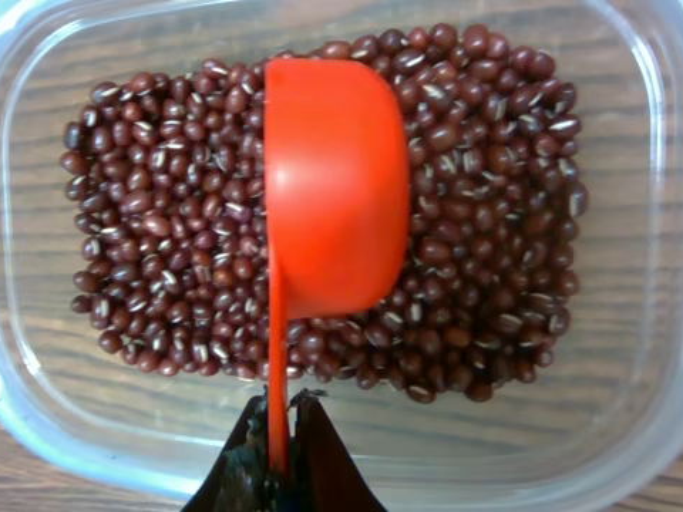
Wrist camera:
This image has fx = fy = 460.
Point (463, 167) appears at a camera distance of 11.6 centimeters.
From the viewpoint of this photo, point (623, 316) is 15.4 centimeters away.
Point (457, 154) has a depth from the camera of 11.6 centimeters.
Measured point to point, point (397, 428) and point (174, 228) are 10.3 centimeters apart.
The image puts point (397, 428) at a depth of 16.5 centimeters.
